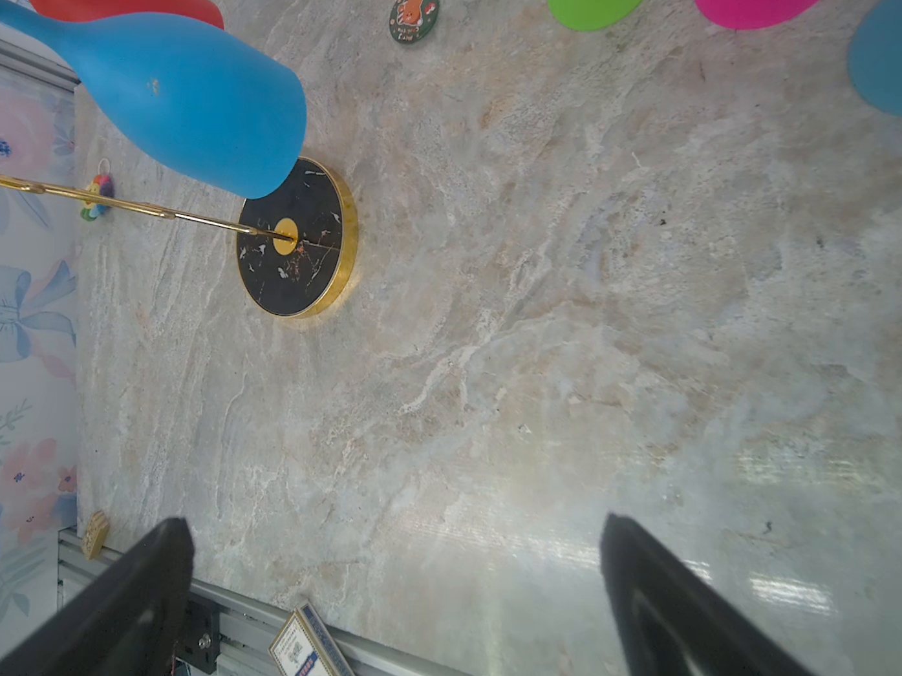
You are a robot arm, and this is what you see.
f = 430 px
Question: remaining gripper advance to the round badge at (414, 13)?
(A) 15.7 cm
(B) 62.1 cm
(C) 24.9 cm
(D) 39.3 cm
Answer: D

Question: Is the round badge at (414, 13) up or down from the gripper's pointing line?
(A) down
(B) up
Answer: B

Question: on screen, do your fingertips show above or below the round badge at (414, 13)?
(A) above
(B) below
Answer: B

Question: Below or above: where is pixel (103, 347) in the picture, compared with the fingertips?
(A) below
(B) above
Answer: B

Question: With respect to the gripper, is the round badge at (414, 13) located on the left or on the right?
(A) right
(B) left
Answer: A

